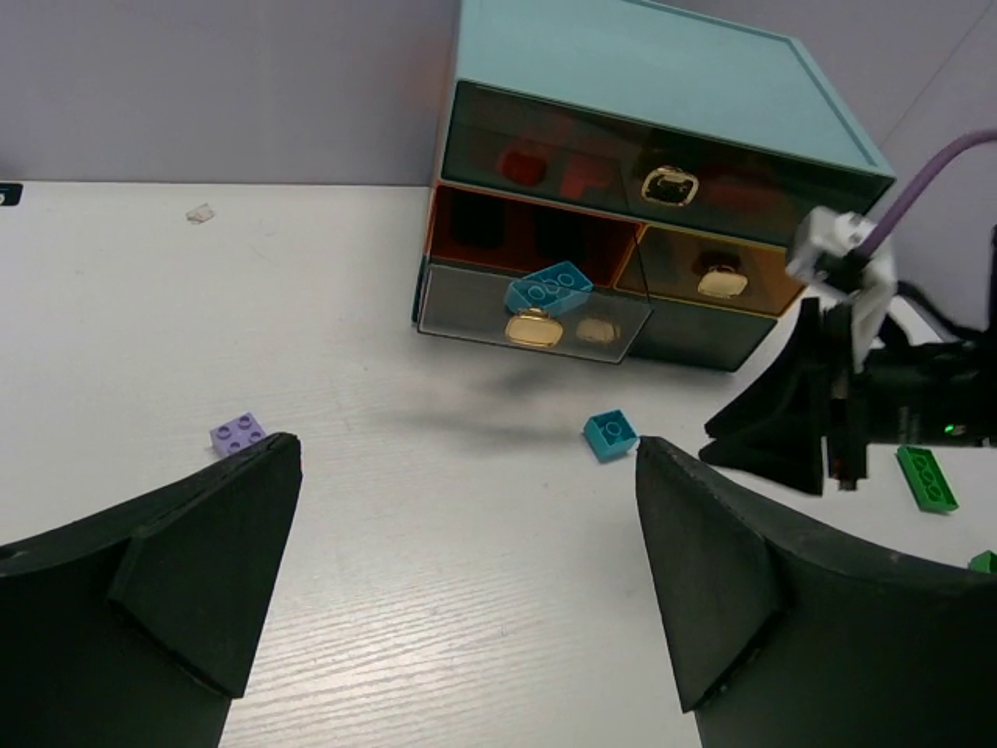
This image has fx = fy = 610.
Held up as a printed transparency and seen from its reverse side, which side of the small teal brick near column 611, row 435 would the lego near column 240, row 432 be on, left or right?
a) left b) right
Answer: b) right
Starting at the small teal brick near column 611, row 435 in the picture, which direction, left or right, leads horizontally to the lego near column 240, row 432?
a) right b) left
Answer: b) left
